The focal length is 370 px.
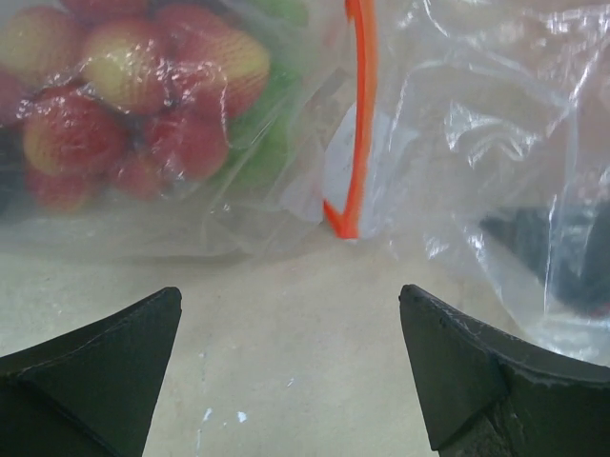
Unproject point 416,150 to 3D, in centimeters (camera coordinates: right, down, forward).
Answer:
(8.5, -6.4, 29.3)

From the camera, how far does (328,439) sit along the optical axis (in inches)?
10.04

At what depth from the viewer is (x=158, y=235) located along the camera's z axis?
220mm

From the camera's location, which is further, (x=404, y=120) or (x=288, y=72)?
(x=404, y=120)

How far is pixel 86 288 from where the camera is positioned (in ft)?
0.673

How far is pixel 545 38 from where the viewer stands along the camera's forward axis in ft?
1.143

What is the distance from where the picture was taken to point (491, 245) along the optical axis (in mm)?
316

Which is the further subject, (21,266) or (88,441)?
(21,266)

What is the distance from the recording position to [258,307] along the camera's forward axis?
241 mm

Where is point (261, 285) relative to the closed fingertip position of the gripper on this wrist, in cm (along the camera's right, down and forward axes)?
(-2.3, 1.0, 9.4)

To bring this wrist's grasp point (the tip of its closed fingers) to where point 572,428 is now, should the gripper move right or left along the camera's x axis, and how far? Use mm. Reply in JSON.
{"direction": "right", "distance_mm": 48}

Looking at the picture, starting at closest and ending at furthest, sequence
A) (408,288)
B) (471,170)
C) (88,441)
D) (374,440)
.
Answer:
(88,441), (408,288), (374,440), (471,170)

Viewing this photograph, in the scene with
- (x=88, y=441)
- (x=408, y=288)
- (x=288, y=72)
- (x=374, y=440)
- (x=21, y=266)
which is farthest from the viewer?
(x=374, y=440)

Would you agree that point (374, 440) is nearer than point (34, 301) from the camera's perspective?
No

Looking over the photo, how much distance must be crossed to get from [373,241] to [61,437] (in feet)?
0.737

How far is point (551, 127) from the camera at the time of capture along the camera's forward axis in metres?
0.350

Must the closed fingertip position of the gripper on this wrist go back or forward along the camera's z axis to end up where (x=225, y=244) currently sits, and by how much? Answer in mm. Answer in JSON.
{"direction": "forward", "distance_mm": 87}

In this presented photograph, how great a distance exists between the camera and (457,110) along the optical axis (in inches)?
12.23

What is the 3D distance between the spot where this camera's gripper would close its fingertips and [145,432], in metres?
0.067

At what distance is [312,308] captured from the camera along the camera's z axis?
0.255 m

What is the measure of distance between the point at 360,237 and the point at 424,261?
60 mm

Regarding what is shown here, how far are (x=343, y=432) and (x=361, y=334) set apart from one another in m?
0.069

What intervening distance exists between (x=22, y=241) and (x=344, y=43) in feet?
0.792

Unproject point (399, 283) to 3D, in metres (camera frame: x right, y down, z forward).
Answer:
(0.068, 0.039, 0.282)

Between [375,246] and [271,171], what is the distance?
94 millimetres

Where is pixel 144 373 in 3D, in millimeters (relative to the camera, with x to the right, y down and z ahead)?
(-51, 44, 114)

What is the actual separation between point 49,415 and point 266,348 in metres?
0.176
